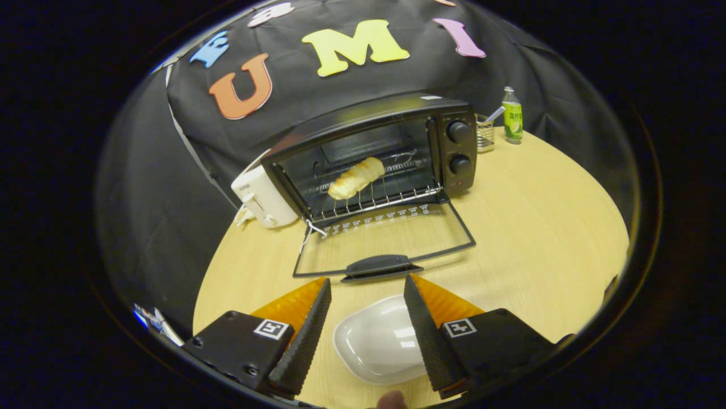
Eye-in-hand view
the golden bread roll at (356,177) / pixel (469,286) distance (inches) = 10.1
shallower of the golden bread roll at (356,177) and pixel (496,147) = golden bread roll at (356,177)
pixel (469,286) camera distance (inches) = 7.3
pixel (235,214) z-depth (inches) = 30.4
